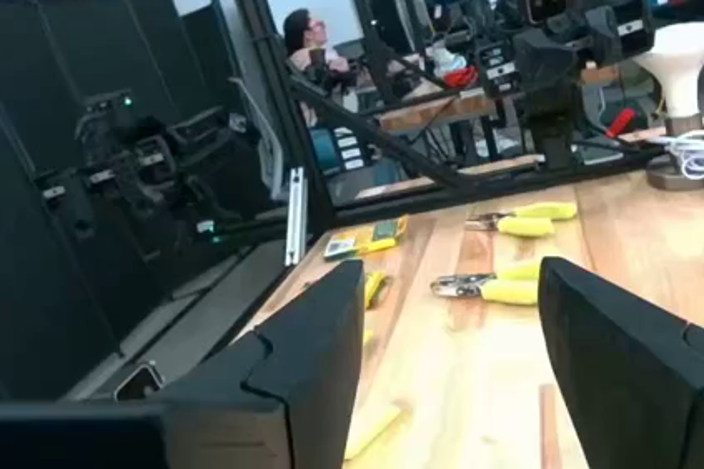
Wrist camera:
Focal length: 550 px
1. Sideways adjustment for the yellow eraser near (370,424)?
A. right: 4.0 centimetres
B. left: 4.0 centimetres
B
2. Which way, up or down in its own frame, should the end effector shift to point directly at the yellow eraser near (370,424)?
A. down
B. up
A
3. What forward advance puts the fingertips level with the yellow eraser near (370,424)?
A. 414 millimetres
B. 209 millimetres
B
